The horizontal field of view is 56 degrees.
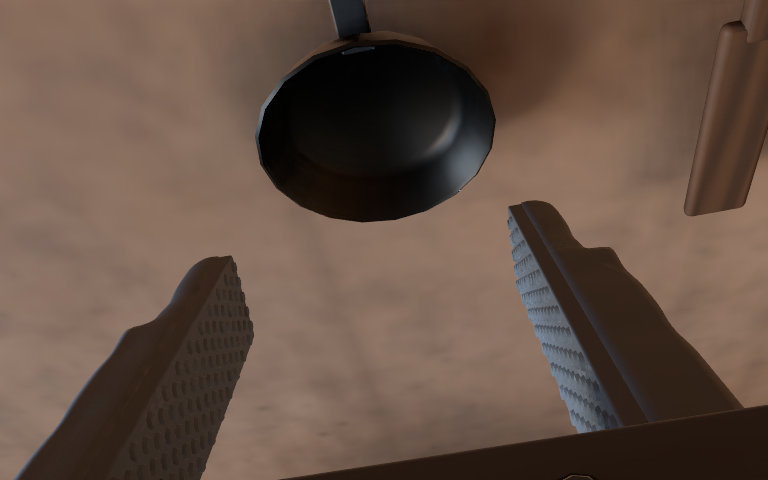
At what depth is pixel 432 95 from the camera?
325 mm

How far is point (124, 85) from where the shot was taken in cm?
32.9

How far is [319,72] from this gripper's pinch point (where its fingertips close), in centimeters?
14.9

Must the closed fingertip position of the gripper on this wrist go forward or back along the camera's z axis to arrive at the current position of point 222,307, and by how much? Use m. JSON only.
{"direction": "back", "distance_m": 0.018}

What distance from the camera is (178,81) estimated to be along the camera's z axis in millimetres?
330

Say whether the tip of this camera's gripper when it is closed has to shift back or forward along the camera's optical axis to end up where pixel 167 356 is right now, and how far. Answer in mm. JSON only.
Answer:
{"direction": "back", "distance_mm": 51}

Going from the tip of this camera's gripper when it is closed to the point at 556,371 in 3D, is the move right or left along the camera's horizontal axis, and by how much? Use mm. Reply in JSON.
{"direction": "right", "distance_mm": 35}

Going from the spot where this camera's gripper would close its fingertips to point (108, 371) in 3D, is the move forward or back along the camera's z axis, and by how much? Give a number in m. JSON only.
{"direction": "back", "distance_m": 0.054}

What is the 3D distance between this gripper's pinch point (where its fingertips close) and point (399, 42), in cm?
12.1

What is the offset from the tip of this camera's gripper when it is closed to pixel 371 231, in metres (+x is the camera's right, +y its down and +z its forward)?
(-0.005, -0.013, 0.236)

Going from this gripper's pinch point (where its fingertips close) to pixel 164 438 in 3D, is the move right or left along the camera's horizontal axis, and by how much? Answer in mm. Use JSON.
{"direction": "left", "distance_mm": 35}

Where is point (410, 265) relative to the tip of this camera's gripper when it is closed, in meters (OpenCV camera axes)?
(0.018, 0.008, 0.263)

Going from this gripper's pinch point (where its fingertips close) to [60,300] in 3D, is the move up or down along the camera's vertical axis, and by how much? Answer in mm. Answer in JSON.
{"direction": "down", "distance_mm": 29}

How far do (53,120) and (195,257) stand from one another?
4.60 inches

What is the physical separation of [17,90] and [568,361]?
29.8 cm

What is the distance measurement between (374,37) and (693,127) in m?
0.199

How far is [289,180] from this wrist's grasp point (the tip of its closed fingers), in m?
0.154

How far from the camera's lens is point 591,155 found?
39.0cm

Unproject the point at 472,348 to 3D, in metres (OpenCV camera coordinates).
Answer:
(0.065, 0.080, 0.531)

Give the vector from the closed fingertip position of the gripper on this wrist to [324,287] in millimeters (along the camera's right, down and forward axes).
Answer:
(-36, 22, 273)
